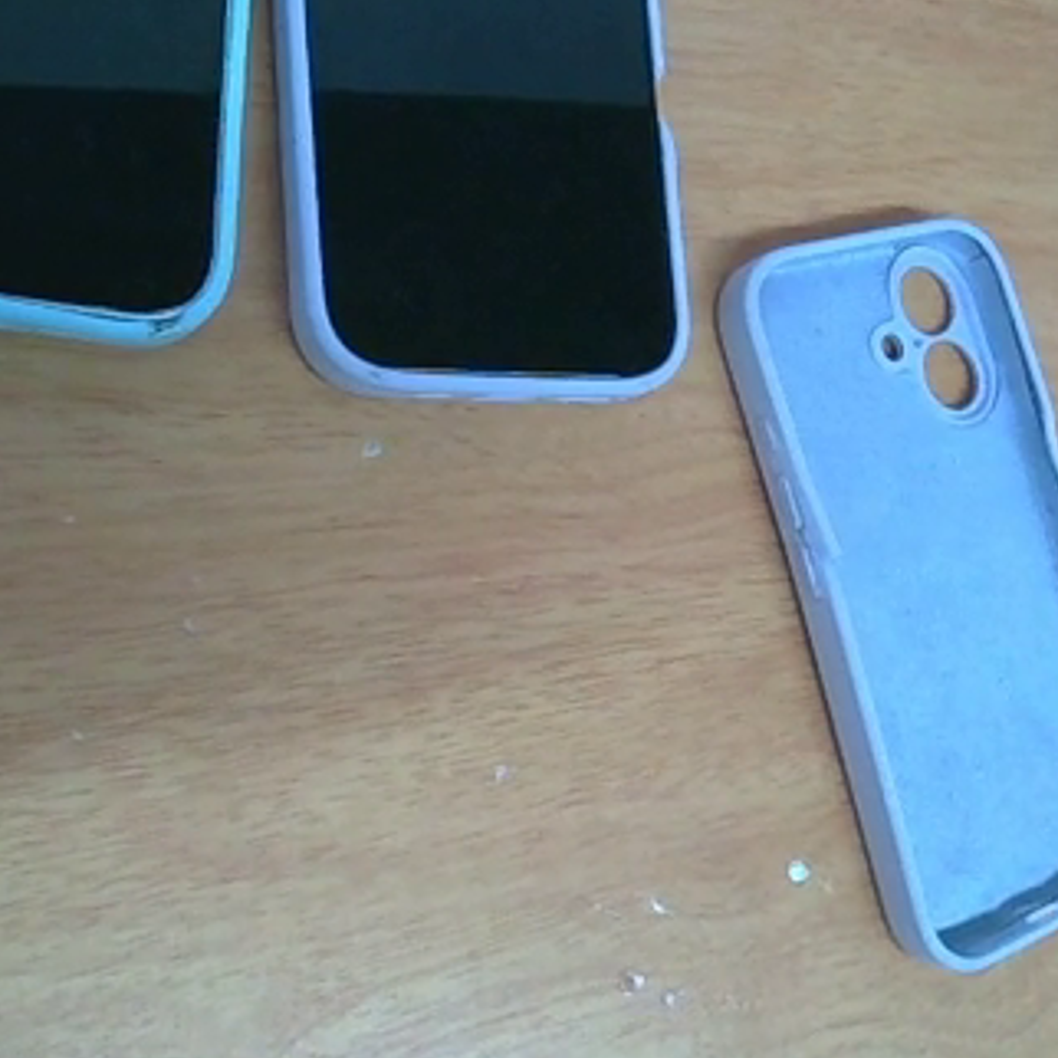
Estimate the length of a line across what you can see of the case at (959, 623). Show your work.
Actual size ≈ 15.3 cm
Endpoints: (850, 238), (1048, 933)
Size in the image = √((1048 − 850)² + (933 − 238)²) = 723 px
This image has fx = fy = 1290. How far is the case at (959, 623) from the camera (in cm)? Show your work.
Distance = focal length × actual size / size in the image = 1290 × 15.3 / 723 = 27.3 cm
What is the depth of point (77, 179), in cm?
19.6
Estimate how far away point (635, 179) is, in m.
0.244
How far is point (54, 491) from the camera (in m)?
0.198
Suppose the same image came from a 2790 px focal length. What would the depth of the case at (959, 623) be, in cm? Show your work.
Distance = focal length × actual size / size in the image = 2790 × 15.3 / 723 = 59.0 cm
